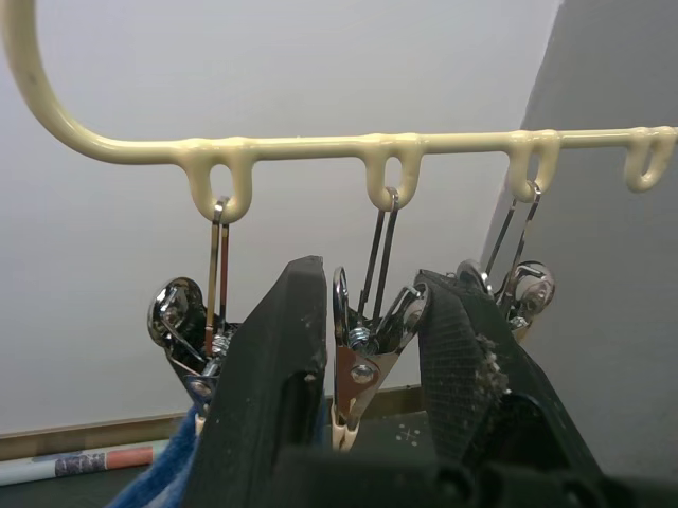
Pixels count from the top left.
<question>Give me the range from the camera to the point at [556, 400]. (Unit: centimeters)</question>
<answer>It's about 6.5 cm away.</answer>
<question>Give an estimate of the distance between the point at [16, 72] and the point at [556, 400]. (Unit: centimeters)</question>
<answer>Looks like 13.8 cm.</answer>
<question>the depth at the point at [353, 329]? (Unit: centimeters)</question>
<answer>Roughly 10.3 cm from the viewpoint.</answer>
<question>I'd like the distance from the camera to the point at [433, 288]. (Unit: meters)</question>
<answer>The point at [433, 288] sits about 0.091 m away.</answer>
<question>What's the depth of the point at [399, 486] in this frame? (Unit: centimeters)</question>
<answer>Close to 4.8 cm.</answer>
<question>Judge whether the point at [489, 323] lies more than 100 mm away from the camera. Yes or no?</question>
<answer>No.</answer>
